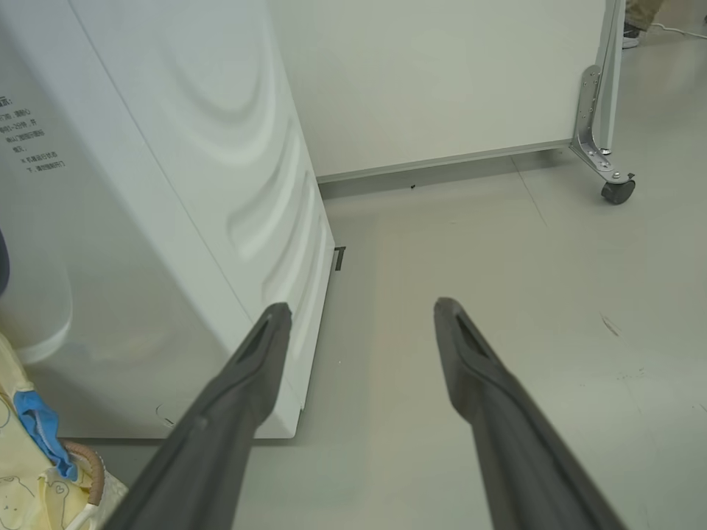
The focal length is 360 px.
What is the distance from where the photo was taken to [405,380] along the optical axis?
0.522m

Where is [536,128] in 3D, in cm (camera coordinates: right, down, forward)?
(38.6, -28.9, 73.3)

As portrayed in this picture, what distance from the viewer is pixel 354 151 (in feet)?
2.591

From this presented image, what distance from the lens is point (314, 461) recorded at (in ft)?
1.532

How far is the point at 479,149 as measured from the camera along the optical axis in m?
0.771

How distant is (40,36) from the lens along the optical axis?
183mm

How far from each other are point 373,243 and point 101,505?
1.924 ft

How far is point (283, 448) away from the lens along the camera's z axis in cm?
48.9

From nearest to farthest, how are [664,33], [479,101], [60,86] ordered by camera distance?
[60,86] < [479,101] < [664,33]

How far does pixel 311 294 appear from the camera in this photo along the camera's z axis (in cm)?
59.3

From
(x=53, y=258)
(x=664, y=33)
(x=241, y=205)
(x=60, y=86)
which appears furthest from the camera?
(x=664, y=33)

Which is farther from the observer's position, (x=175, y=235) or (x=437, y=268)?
(x=437, y=268)

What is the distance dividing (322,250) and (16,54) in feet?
1.706

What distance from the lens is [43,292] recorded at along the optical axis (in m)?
0.329

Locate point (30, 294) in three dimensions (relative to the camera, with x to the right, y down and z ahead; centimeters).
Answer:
(-30.7, 2.8, 33.6)

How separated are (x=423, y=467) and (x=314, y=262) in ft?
1.136

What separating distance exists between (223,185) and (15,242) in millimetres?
176

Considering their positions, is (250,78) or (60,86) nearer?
(60,86)

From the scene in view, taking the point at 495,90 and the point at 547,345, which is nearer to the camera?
the point at 547,345

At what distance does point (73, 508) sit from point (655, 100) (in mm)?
1448

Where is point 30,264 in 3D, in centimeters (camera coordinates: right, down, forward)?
(-28.0, 0.0, 30.7)

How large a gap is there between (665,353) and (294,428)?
50.9cm

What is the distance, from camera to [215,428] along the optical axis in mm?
68
